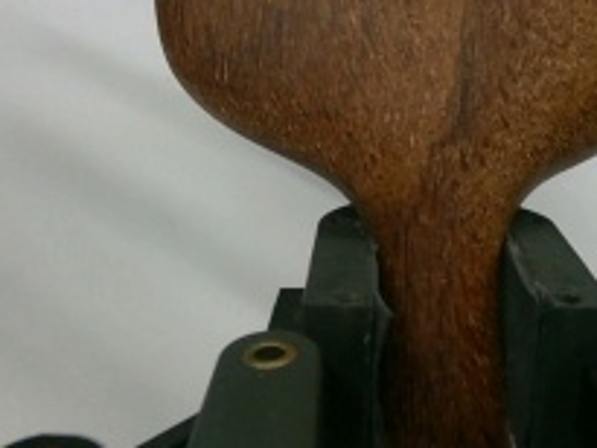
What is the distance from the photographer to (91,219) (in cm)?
26.7

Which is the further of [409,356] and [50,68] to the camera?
[50,68]

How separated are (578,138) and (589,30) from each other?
12 mm

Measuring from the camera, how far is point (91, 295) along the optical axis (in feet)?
0.78

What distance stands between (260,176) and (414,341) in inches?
8.63

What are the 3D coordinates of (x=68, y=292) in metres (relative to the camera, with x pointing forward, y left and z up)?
(0.240, 0.082, -0.025)

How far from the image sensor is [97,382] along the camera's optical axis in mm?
213

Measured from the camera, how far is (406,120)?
0.07 meters

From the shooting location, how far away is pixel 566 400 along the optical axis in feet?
0.21

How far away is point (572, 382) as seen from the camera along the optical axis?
63mm

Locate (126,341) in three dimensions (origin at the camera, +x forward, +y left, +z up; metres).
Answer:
(0.223, 0.057, -0.040)

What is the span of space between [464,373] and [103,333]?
17.8 cm

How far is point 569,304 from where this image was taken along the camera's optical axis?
0.06 meters

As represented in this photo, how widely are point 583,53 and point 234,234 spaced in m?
0.20

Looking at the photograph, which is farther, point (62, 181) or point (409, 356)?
point (62, 181)

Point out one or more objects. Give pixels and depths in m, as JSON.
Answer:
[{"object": "hairbrush", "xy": [432, 56], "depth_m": 0.071}]

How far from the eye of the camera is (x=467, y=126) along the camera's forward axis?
0.233 feet

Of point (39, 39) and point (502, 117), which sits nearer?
point (502, 117)
